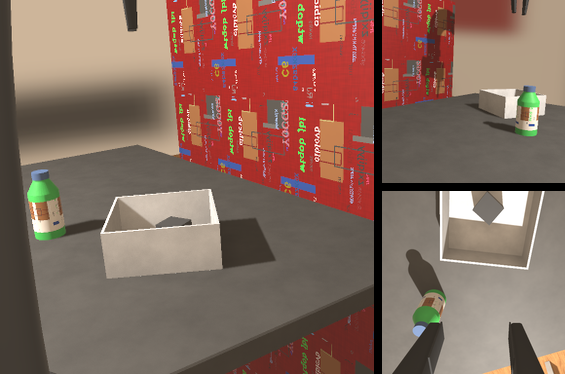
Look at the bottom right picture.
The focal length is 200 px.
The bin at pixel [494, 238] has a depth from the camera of 43.9 centimeters.
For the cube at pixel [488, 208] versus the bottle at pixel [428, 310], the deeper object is the bottle.
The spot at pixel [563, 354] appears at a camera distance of 183.8 centimeters.
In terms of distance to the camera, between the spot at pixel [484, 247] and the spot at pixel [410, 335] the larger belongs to the spot at pixel [410, 335].
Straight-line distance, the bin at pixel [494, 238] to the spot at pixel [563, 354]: 179.1 centimeters.
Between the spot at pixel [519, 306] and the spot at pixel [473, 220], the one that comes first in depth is the spot at pixel [473, 220].
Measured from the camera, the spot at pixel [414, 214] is 43.4 centimeters away.
